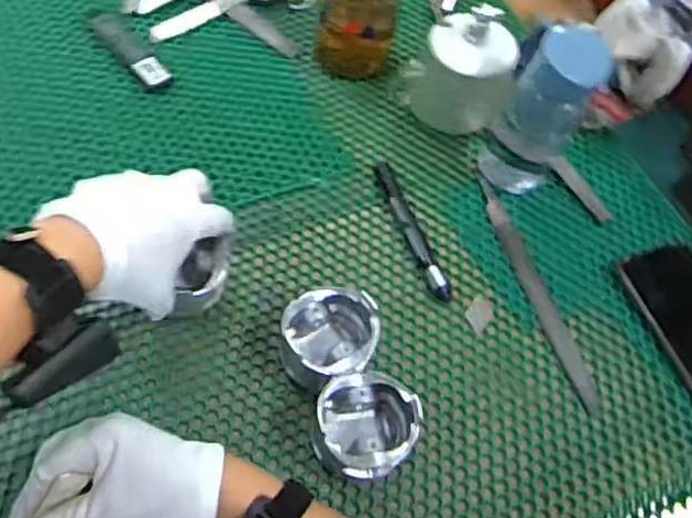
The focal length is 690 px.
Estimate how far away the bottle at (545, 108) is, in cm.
61.0
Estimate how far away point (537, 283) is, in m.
0.614
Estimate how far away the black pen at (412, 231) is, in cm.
63.0
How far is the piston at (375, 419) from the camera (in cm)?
51.9
